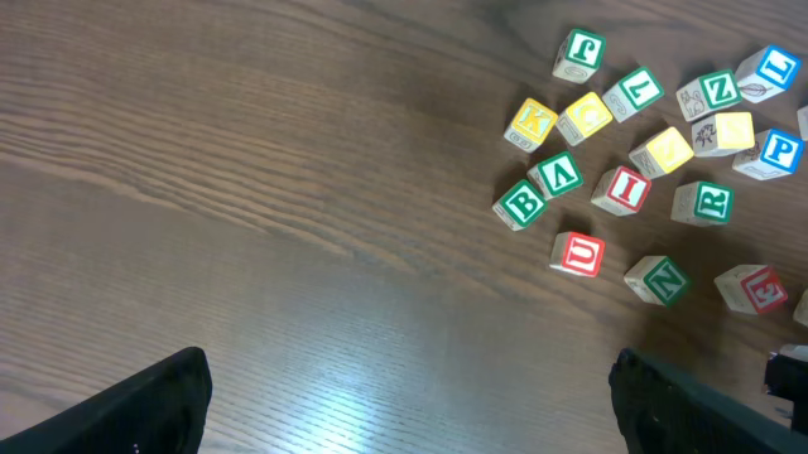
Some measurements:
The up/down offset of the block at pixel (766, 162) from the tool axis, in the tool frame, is 2.6 centimetres down.
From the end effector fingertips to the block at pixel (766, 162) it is 39.2 centimetres.
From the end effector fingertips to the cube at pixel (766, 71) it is 42.4 centimetres.
